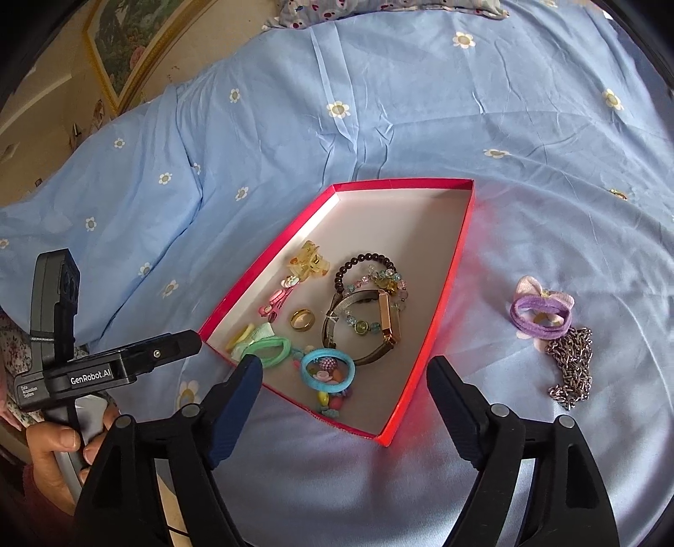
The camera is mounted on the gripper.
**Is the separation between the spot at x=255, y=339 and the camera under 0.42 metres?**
Yep

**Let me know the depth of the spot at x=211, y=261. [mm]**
428 millimetres

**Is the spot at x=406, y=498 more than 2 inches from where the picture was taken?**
Yep

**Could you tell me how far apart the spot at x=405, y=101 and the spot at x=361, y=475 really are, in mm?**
572 millimetres

